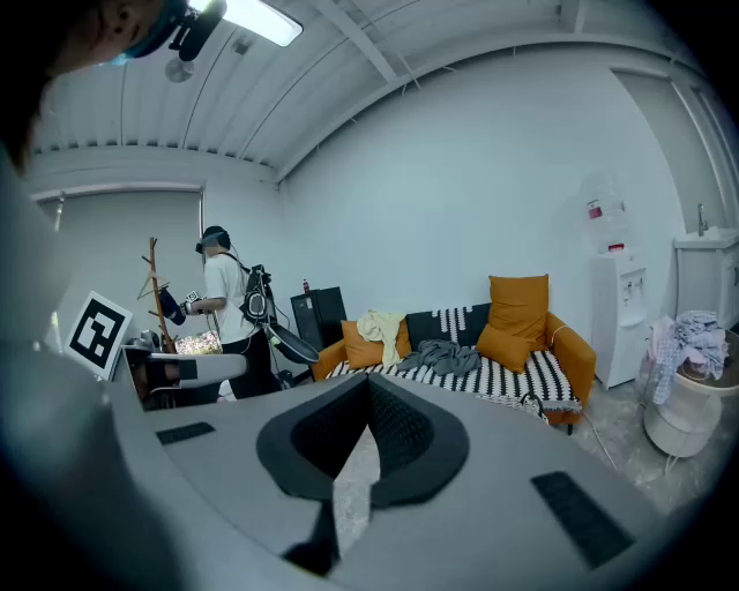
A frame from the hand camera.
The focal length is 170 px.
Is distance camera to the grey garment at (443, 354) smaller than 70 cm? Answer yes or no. No.
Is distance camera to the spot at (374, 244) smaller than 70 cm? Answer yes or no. No.
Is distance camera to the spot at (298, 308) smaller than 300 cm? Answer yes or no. Yes.
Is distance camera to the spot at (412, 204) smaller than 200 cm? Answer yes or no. Yes.
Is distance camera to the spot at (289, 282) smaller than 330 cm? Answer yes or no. Yes.
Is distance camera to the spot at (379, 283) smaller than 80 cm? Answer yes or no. No.
